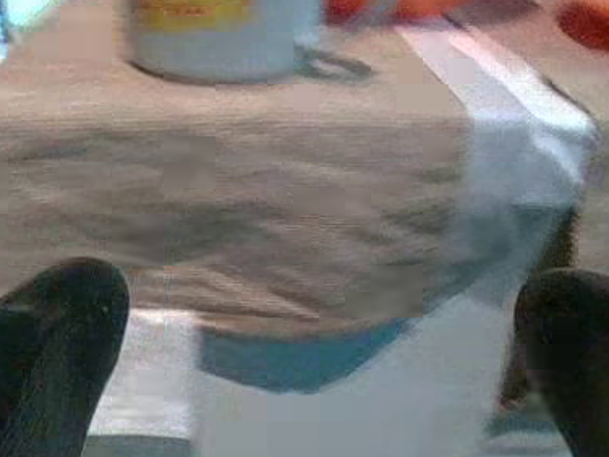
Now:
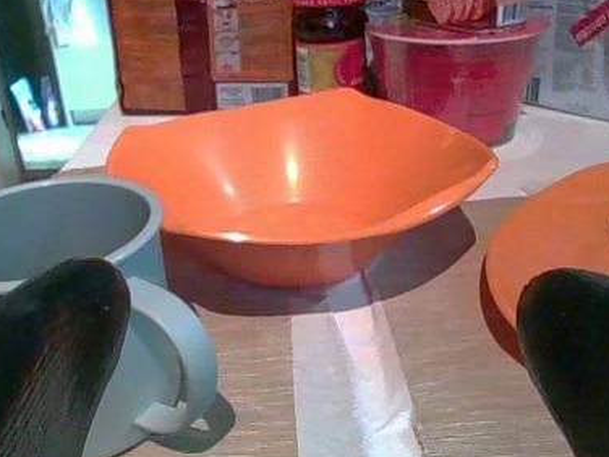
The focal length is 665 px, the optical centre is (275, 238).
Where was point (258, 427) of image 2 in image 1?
[400, 74]
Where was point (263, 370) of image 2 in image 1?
[386, 50]
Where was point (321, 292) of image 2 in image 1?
[415, 20]
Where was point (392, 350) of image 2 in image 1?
[500, 47]
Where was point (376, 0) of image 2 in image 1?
out of view
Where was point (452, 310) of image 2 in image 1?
[542, 33]
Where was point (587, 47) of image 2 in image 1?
out of view
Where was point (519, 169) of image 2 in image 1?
out of view
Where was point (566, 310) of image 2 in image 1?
on the gripper
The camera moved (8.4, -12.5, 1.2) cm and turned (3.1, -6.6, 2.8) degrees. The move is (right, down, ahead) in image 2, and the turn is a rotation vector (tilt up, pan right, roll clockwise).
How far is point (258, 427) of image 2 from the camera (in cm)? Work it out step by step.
In image 1: (400, 74)
Lens distortion: small
With the camera's turn undone = (400, 74) rotated by (-3.1, 6.6, -2.8) degrees = (472, 100)
Disparity in y = 100 − 427 = -327 px
Pixels from centre = 100 − 238 = -138 px
Depth = (focal length × move down − pixels from centre × move ahead) ÷ disparity = (665 × (-12.5) − (-138) × 1.2) ÷ (-327) = (-8312.5 − (-165.6)) ÷ (-327) = -8146.9 ÷ (-327) = 24.9 cm
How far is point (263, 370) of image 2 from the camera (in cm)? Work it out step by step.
In image 1: (386, 50)
Lens distortion: small
With the camera's turn undone = (386, 50) rotated by (-3.1, 6.6, -2.8) degrees = (456, 77)
Disparity in y = 77 − 370 = -293 px
Pixels from centre = 77 − 238 = -161 px
Depth = (focal length × move down − pixels from centre × move ahead) ÷ disparity = (665 × (-12.5) − (-161) × 1.2) ÷ (-293) = (-8312.5 − (-193.2)) ÷ (-293) = -8119.3 ÷ (-293) = 27.7 cm
